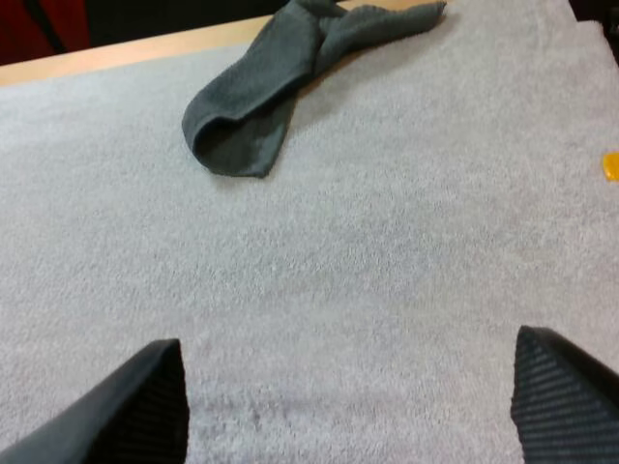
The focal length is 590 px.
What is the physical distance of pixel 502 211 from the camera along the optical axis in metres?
0.44

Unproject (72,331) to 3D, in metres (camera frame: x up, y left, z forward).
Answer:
(-0.068, 0.186, 0.452)

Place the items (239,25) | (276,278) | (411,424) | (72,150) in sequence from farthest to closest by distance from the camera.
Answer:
1. (239,25)
2. (72,150)
3. (276,278)
4. (411,424)

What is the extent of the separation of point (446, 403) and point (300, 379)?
9.3cm

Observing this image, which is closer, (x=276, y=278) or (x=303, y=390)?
(x=303, y=390)

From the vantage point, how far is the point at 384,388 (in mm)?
364

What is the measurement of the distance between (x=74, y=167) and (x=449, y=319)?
0.42m

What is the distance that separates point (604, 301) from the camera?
0.37m

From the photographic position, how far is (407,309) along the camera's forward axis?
399 millimetres

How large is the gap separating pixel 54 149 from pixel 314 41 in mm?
300

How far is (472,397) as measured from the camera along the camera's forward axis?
0.35m

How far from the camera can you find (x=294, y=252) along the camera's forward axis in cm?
45.7

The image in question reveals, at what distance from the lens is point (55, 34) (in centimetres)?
118.7

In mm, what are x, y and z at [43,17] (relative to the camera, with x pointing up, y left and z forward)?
(436, 533, 1156)

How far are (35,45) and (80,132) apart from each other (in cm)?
67.8

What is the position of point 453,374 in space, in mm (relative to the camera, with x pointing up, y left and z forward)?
(-81, -83, 360)

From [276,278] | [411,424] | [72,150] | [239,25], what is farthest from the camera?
[239,25]

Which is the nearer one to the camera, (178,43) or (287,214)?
(287,214)

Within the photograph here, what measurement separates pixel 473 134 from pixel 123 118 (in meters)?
0.38

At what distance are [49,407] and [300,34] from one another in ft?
1.39

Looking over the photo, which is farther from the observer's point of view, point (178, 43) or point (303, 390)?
point (178, 43)

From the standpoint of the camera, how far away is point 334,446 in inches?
13.61

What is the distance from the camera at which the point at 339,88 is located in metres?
0.60
